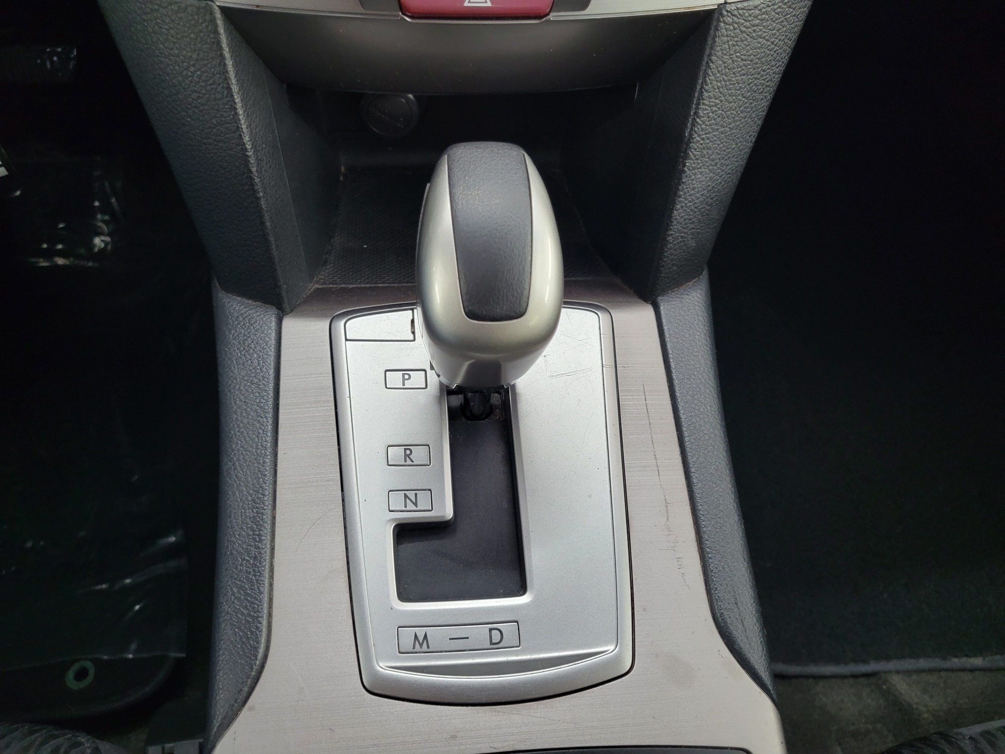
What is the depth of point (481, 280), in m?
0.270
